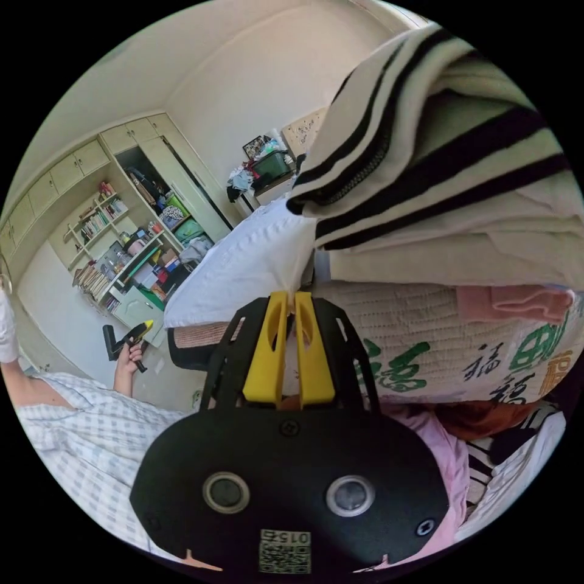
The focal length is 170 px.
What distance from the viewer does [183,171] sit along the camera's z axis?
7.164 feet

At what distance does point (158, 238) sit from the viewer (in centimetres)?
216.6

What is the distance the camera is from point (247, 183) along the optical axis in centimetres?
218.6

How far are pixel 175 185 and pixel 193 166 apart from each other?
552 mm

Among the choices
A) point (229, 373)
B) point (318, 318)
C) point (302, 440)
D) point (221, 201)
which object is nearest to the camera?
point (302, 440)

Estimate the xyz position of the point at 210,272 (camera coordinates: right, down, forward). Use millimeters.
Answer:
(-255, -76, 493)

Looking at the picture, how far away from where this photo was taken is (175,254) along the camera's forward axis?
236.9 centimetres

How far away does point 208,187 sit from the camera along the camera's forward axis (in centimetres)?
265.6

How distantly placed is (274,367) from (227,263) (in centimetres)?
45.2

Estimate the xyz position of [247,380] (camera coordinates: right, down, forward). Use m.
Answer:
(-0.018, 0.034, 0.064)

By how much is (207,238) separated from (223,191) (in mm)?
1040

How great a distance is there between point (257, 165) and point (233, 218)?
4.457ft

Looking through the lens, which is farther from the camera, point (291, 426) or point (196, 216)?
point (196, 216)

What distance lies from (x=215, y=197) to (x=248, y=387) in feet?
12.059

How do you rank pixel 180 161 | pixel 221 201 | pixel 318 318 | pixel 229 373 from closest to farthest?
pixel 229 373, pixel 318 318, pixel 180 161, pixel 221 201

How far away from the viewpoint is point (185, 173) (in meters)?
2.231

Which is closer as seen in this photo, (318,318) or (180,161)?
(318,318)

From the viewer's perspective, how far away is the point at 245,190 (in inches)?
88.08

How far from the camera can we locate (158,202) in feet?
6.700

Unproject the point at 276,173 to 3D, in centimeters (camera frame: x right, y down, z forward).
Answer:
(-23.9, -177.6, 209.0)

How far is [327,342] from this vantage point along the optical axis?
80 mm

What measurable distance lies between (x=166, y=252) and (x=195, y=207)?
964mm

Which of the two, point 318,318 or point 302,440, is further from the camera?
point 318,318
